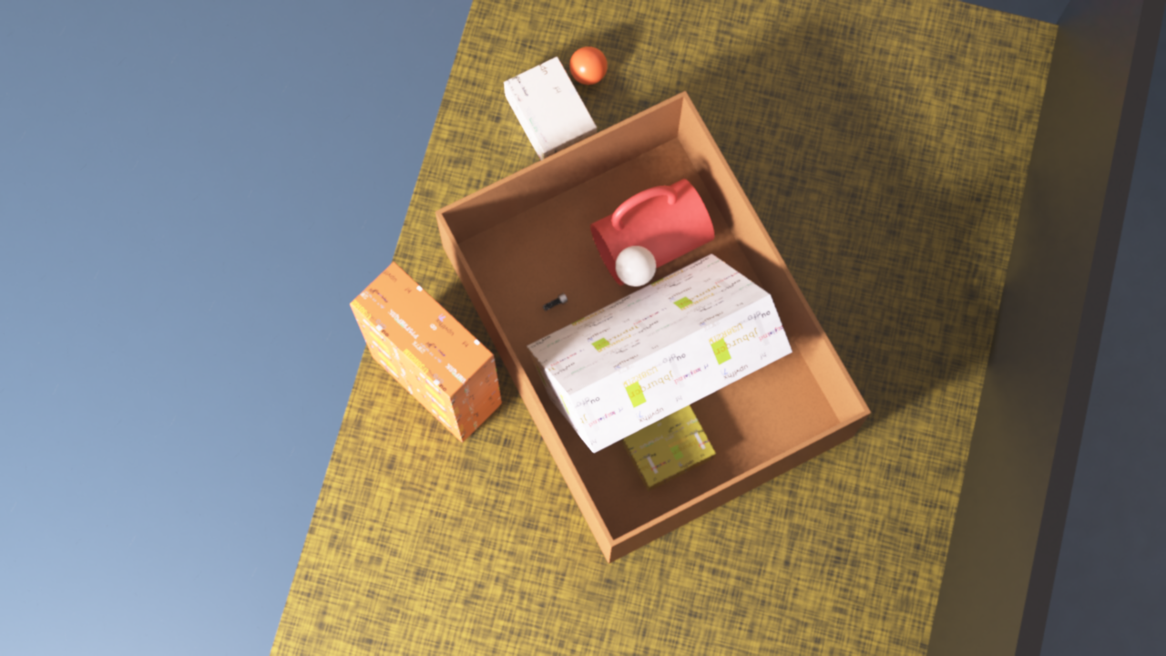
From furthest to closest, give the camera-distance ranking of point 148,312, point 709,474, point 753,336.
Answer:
point 148,312 → point 709,474 → point 753,336

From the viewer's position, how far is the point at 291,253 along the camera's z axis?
2792mm

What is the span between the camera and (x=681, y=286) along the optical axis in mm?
1878

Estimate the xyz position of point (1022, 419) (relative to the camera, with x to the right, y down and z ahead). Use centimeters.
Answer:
(41.5, 8.6, 166.1)

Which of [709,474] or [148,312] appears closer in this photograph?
[709,474]

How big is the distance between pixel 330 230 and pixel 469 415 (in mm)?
1034

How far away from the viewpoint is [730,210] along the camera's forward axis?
76.19 inches

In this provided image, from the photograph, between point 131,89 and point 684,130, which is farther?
point 131,89

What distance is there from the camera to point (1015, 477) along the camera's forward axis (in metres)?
1.62

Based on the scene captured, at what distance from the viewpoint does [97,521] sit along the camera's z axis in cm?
267.4

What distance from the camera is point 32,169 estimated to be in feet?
9.28

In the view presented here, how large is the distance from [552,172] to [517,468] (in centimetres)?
32.3

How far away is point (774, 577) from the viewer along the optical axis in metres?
1.87

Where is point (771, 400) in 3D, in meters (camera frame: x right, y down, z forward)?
(0.206, 0.079, 1.923)

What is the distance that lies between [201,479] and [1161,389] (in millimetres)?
1492

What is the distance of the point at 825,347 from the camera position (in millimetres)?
1828

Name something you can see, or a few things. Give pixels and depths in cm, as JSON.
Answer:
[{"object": "mug", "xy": [655, 225], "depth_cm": 189.8}]

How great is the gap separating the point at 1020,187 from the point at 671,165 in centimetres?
39.6
